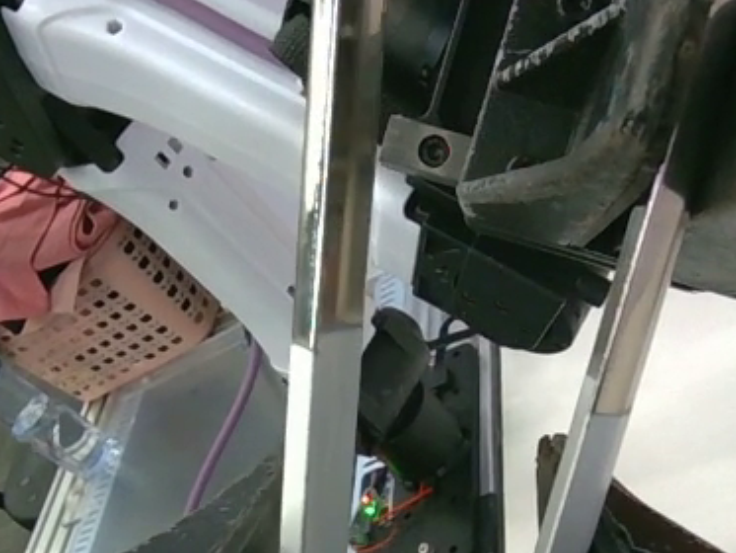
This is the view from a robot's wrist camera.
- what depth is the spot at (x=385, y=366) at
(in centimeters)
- 54.8 cm
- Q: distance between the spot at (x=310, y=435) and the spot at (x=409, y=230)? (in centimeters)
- 21.6 cm
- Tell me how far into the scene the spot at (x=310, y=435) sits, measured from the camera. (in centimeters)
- 9.0 cm
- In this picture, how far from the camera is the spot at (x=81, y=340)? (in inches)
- 38.4 in
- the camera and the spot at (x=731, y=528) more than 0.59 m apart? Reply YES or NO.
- NO
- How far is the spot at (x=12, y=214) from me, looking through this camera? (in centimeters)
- 94.0 cm
